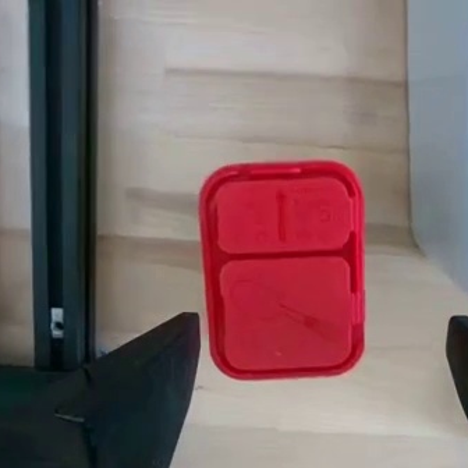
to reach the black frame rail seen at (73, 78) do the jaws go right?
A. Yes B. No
B
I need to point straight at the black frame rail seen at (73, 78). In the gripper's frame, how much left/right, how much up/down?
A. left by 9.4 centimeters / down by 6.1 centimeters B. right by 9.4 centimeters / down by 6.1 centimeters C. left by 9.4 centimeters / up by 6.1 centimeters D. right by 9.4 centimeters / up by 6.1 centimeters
C
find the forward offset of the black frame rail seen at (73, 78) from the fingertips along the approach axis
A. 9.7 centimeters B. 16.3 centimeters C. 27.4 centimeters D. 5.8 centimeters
A
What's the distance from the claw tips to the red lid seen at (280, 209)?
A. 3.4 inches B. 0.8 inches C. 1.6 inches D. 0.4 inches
C
